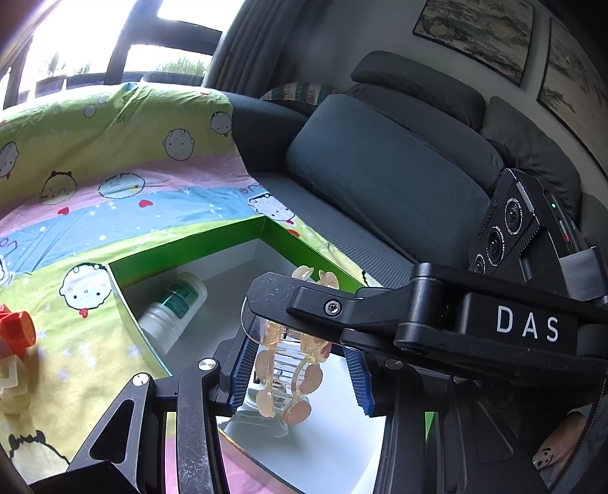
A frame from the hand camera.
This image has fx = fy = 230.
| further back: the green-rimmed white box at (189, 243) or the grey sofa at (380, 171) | grey sofa |
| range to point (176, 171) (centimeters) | 42.9 |
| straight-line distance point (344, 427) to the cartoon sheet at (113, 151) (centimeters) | 60.8 |
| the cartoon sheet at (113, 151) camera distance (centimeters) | 33.7 |
